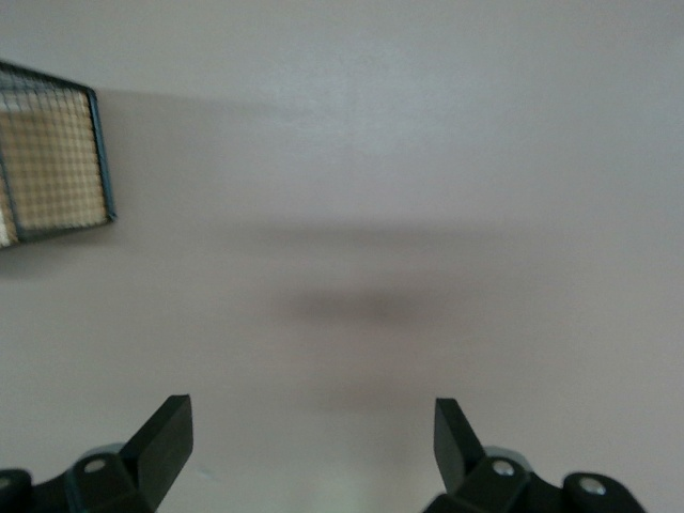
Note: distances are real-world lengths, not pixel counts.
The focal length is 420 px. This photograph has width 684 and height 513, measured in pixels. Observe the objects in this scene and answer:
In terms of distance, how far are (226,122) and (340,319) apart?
27.6 centimetres

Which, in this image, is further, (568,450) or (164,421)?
(568,450)

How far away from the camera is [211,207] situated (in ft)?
1.658

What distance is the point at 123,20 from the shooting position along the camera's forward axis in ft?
1.504

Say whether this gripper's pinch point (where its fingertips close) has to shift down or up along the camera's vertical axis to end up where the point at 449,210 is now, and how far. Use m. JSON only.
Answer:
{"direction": "up", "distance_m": 0.117}

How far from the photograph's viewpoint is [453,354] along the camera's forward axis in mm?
537

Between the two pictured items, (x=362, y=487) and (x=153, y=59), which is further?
(x=362, y=487)

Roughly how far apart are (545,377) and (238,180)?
0.467 metres

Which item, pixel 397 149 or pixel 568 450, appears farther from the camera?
pixel 568 450

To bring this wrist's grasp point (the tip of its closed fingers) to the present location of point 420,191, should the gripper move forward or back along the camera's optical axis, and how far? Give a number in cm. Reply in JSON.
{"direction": "forward", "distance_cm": 32.5}

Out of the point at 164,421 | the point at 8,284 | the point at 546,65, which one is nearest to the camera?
the point at 164,421

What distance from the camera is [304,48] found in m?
0.458

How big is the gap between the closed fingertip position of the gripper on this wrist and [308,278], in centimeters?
36.1

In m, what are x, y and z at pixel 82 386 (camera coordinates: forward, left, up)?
(0.573, 0.366, -0.179)

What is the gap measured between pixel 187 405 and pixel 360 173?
38.1 cm

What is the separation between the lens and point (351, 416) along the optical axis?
566 mm

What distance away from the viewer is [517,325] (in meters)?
0.524

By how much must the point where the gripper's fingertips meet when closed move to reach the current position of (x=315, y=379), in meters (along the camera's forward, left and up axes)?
(0.391, 0.028, -0.104)

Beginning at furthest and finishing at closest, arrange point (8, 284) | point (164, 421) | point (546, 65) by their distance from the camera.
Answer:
point (8, 284), point (546, 65), point (164, 421)

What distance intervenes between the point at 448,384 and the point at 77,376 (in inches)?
20.06

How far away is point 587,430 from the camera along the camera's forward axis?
0.557m

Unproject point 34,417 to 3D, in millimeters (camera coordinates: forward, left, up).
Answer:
(588, 445, -229)

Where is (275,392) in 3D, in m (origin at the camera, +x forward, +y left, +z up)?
(0.563, 0.095, -0.183)

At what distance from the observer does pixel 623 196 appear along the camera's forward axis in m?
0.481

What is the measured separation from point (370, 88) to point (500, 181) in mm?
185

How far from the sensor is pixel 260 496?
0.606 metres

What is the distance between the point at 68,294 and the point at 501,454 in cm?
62.5
